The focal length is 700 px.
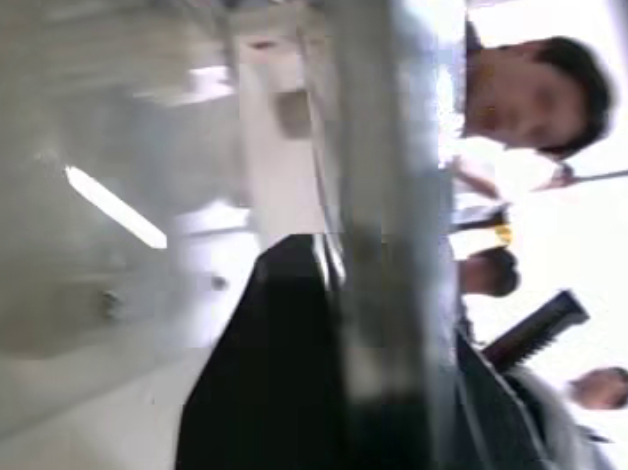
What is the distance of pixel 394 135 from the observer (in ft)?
0.198

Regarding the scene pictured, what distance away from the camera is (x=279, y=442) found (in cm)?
6.2

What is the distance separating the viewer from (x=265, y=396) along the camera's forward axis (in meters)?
0.065

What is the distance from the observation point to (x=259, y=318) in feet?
0.237

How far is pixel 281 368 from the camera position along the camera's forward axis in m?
0.067
